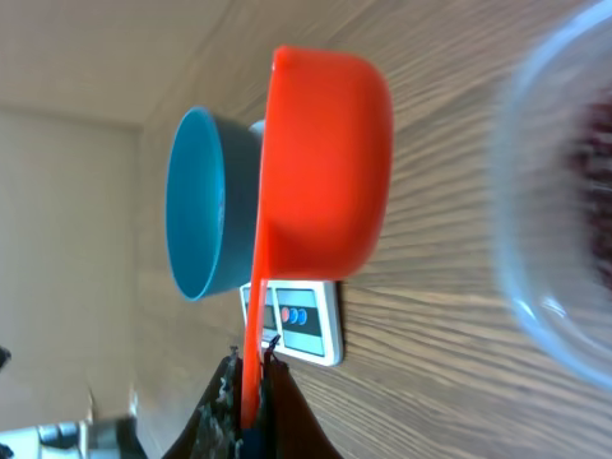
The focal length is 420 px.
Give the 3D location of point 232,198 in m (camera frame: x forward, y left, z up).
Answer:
(0.289, 0.052, 0.022)

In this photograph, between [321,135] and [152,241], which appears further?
[152,241]

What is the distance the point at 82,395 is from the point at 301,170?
1170 mm

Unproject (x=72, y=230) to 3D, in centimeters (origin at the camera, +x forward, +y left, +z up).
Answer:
(97.5, 58.4, -0.2)

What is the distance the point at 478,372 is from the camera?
0.243 meters

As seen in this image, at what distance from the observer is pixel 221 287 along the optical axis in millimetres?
323

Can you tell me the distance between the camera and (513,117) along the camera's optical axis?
15.0cm

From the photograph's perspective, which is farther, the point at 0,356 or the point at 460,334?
the point at 0,356

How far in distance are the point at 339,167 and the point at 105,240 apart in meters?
1.070

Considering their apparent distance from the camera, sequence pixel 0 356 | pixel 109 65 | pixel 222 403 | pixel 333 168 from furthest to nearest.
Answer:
pixel 109 65 > pixel 0 356 > pixel 333 168 > pixel 222 403

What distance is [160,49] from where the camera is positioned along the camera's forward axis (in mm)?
676

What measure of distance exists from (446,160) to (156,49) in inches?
23.41

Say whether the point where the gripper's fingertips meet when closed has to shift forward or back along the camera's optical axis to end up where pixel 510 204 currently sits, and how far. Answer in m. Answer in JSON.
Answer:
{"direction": "forward", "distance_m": 0.057}

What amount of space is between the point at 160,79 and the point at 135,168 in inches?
13.53

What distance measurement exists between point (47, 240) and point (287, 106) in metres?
1.056

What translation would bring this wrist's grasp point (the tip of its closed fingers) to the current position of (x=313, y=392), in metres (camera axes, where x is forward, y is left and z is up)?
(0.279, -0.016, -0.111)

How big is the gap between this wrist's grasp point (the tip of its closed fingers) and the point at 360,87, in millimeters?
72

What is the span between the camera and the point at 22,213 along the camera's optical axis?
0.904m

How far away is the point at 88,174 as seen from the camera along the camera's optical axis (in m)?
0.985

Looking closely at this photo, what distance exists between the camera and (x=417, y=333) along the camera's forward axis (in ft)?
0.916

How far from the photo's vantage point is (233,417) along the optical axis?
0.066 m

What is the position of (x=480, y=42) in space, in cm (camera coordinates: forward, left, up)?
(24.6, -9.9, 10.7)

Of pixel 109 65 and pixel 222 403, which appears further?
pixel 109 65

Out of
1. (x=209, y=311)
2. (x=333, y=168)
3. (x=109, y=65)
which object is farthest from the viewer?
(x=109, y=65)

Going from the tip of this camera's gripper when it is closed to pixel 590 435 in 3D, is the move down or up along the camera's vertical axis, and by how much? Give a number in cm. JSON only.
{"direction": "down", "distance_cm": 5.7}

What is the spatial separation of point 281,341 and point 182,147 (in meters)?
0.212

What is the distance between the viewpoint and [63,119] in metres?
0.931
